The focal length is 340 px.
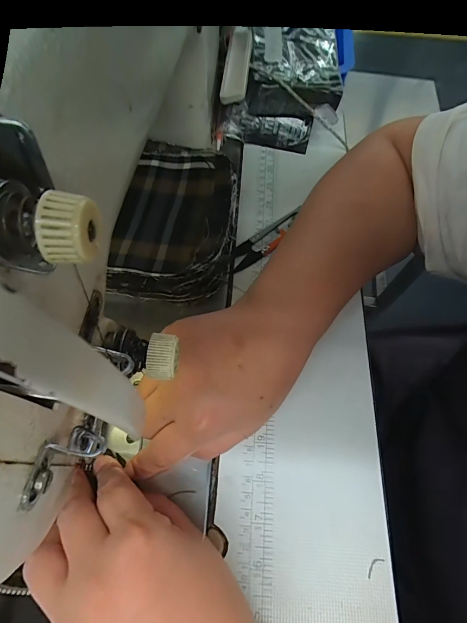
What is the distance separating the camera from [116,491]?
0.191 m

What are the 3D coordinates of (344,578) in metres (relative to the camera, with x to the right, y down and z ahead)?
(0.071, 0.171, 0.219)

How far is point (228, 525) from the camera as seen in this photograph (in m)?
0.230

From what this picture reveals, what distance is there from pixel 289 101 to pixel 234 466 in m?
0.327

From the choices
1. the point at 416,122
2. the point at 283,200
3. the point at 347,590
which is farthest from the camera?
the point at 283,200

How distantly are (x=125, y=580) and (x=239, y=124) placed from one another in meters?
0.379

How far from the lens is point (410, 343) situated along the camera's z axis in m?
0.464

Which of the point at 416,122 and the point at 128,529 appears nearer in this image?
the point at 128,529

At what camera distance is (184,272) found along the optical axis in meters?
0.245

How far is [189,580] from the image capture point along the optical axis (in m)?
0.165

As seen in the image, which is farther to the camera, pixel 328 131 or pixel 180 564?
pixel 328 131

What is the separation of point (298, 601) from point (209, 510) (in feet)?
0.247

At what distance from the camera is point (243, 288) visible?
29.8cm

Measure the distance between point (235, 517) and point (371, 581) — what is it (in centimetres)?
9.4

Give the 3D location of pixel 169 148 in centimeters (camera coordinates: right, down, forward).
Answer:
(-5.5, -13.9, 29.1)

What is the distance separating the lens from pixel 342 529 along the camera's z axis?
0.756 feet

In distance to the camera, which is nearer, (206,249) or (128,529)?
(128,529)

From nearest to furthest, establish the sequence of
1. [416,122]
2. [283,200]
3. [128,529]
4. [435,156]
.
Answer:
[128,529] < [435,156] < [416,122] < [283,200]

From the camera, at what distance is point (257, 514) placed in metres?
0.232

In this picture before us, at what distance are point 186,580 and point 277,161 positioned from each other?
35.9 cm

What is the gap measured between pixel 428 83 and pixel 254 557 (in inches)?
44.45

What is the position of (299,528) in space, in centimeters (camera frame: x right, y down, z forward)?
(4.4, 14.6, 23.0)

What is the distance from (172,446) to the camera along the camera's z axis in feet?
0.663
